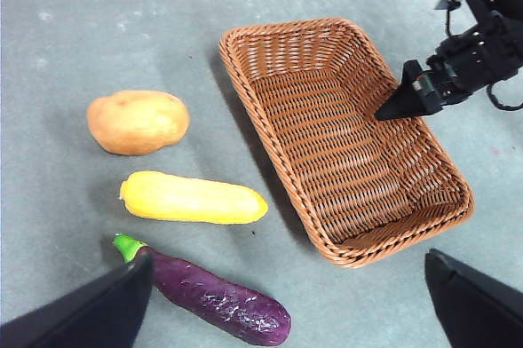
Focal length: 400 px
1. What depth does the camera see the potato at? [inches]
14.8 in.
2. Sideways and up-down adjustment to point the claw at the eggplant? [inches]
2.5 in left and 5.1 in down should do it.
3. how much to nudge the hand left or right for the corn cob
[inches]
3.5 in left to line up with the corn cob.
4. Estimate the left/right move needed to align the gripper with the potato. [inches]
Estimate: 5.6 in left.
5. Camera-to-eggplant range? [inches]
13.1 in, roughly.
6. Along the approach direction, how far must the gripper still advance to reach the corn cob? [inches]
That'd be 8.9 in.
